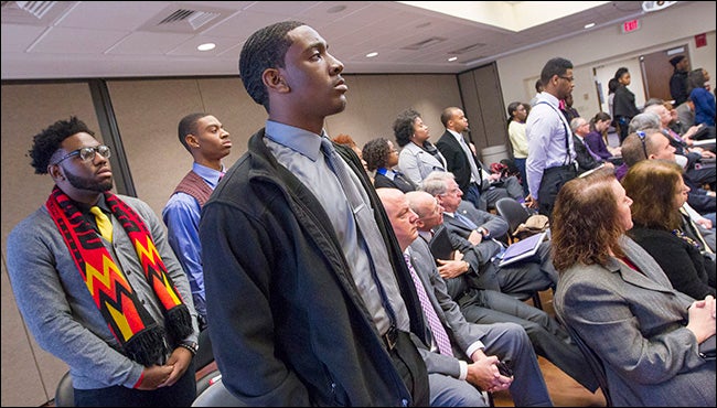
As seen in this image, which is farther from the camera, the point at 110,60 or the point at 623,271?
the point at 110,60

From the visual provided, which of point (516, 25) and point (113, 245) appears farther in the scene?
point (516, 25)

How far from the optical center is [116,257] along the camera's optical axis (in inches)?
46.5

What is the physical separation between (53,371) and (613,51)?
7.93 m

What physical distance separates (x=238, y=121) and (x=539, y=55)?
5.25m

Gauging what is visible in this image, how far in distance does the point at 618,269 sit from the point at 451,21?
3198 mm

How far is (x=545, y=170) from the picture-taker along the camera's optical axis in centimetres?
279

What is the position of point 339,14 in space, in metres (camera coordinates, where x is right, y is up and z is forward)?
(-0.14, 1.38, 3.18)

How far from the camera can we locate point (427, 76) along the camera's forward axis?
2787 millimetres

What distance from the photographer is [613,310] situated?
1.24 m

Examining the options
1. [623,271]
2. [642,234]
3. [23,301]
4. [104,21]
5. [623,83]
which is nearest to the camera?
[23,301]

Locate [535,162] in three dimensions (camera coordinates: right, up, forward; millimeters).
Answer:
(1132, 264, 2787)

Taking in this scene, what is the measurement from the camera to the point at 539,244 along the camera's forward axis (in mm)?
2275

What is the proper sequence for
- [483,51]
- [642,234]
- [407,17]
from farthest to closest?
[483,51]
[407,17]
[642,234]

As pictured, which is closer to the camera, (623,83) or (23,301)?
(23,301)

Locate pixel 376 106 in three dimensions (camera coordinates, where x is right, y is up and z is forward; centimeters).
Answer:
(10, 53, 237)

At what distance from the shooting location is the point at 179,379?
4.21 ft

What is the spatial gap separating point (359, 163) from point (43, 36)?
1.25m

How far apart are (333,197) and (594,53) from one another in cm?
746

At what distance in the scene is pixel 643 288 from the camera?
1296 millimetres

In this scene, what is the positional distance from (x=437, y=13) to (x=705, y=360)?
3.18 metres

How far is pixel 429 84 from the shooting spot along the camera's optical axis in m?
2.62

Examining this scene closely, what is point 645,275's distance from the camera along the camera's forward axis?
1396 millimetres
